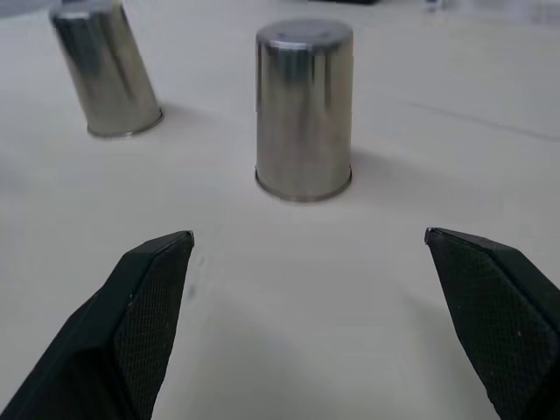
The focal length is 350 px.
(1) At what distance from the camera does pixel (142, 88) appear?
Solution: The camera is 25.5 cm from pixel (142, 88).
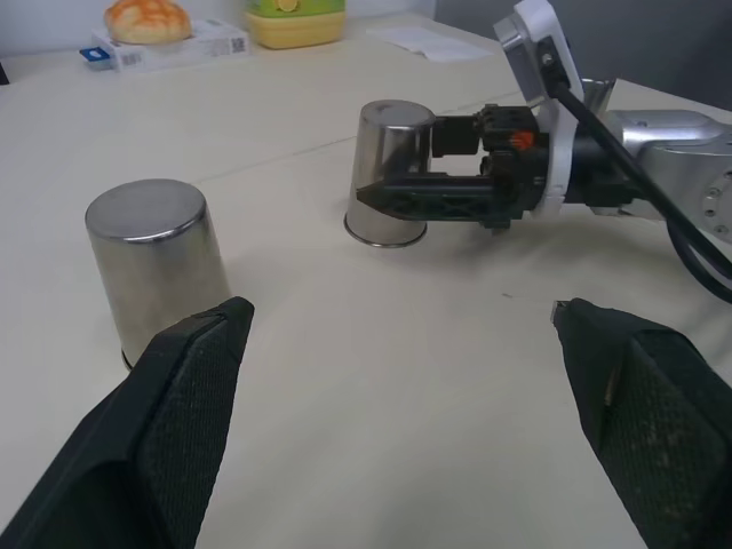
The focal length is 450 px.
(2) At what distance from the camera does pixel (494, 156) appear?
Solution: The camera is 25.0 cm from pixel (494, 156).
